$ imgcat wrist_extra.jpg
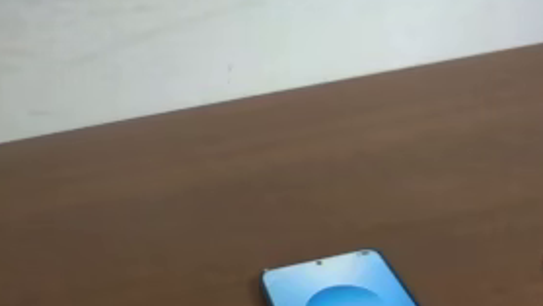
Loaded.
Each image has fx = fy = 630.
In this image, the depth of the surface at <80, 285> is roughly 39 centimetres.
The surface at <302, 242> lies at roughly 42 centimetres from the camera.
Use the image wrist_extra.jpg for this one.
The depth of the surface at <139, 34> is 59 centimetres.
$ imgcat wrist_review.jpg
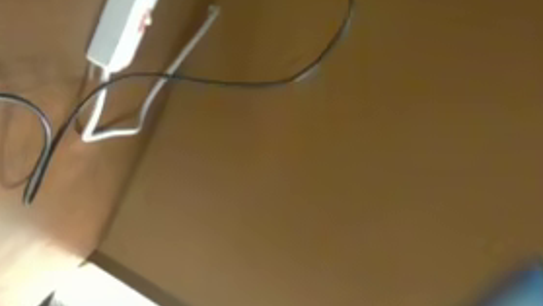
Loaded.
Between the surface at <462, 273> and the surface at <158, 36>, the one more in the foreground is the surface at <158, 36>.
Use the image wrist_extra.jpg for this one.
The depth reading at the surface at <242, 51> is 63 centimetres.
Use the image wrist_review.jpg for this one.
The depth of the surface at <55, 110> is 52 centimetres.
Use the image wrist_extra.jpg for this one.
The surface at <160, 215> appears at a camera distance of 46 centimetres.
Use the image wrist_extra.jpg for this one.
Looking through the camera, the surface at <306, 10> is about 63 centimetres away.
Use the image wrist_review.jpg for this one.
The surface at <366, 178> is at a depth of 92 centimetres.
